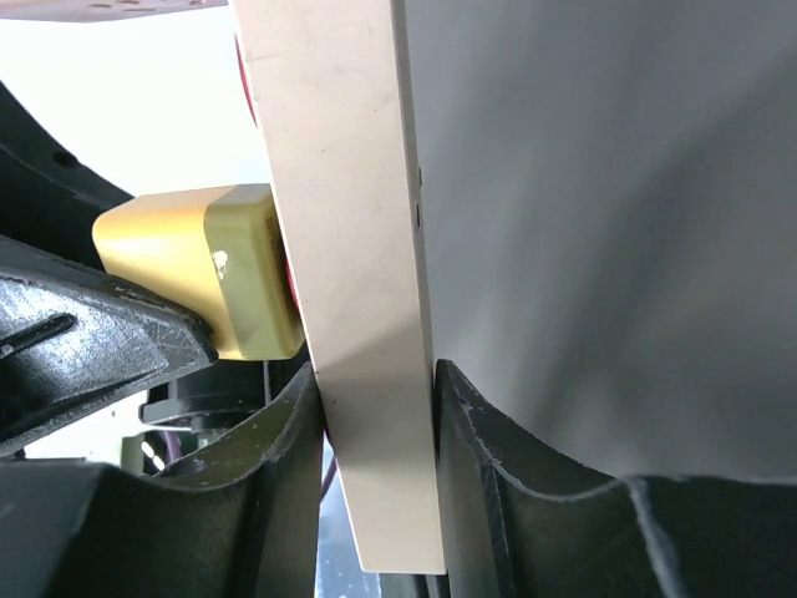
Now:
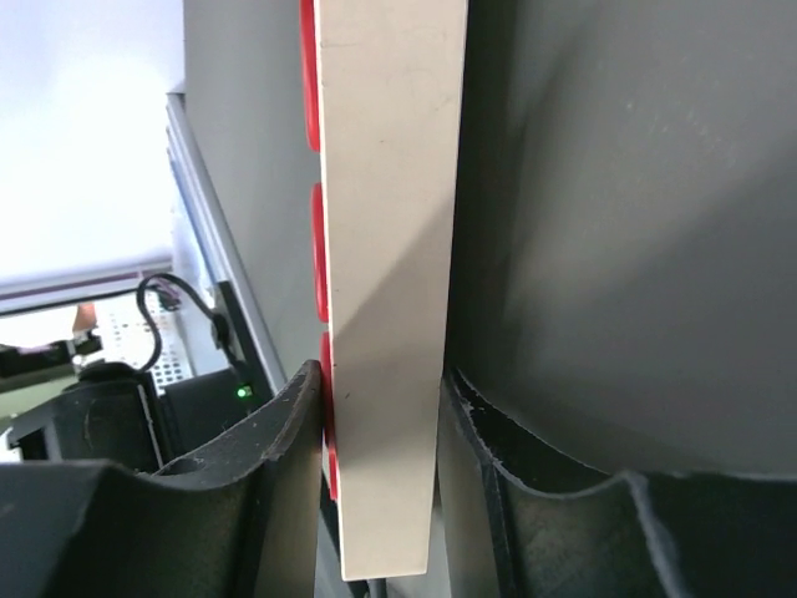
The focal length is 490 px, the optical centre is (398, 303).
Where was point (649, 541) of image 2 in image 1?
on the gripper
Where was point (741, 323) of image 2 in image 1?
out of view
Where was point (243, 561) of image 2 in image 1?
on the gripper
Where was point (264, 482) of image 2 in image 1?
on the gripper
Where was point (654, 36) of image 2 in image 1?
out of view
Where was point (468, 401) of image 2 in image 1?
on the gripper
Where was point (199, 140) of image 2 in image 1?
hidden
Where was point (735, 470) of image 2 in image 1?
on the gripper
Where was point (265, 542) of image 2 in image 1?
on the gripper
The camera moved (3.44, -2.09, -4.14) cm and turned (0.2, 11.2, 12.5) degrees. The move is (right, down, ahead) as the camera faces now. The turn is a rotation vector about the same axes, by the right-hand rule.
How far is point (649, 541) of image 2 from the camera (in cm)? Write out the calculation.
Same point in image 1: it moves with the camera, so can't triangulate
Depth by eye: about 3.4 cm
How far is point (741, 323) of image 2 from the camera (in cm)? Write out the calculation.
Same point in image 1: out of view, so can't triangulate
Depth by eye: about 7.7 cm
